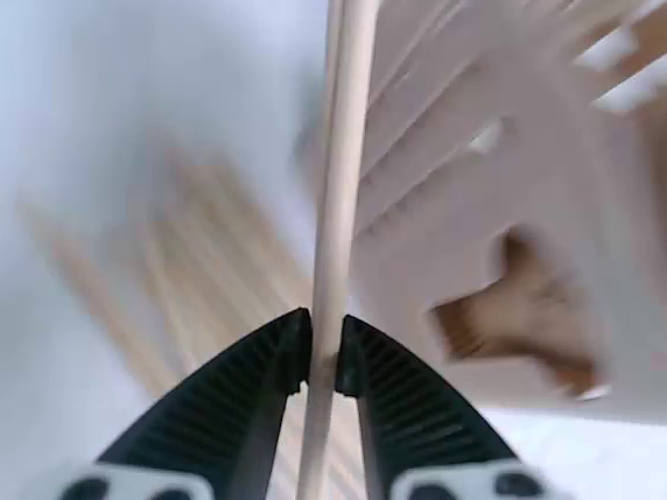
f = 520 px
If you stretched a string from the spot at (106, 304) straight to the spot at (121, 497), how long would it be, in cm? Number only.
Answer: 15.5
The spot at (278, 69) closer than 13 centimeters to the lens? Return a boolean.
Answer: False
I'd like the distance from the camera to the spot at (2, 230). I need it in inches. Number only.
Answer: 8.2
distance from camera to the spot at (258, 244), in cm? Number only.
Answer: 23.4
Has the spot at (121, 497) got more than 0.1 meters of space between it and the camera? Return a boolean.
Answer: False
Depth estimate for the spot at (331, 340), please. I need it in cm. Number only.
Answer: 12.5
